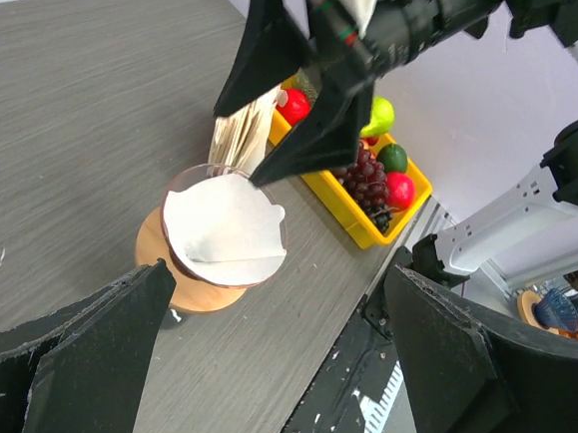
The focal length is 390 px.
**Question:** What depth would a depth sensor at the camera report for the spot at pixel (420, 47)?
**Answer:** The spot at pixel (420, 47) appears at a camera distance of 0.253 metres.

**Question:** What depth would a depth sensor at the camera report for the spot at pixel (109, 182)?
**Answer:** The spot at pixel (109, 182) appears at a camera distance of 0.522 metres.

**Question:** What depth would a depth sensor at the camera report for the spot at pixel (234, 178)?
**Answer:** The spot at pixel (234, 178) appears at a camera distance of 0.359 metres.

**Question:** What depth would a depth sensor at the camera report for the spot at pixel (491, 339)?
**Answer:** The spot at pixel (491, 339) appears at a camera distance of 0.078 metres.

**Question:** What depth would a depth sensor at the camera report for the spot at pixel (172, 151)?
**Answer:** The spot at pixel (172, 151) appears at a camera distance of 0.599 metres.

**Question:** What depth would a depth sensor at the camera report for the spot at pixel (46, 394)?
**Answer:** The spot at pixel (46, 394) appears at a camera distance of 0.070 metres.

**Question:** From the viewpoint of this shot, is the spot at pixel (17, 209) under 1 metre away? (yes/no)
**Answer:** yes

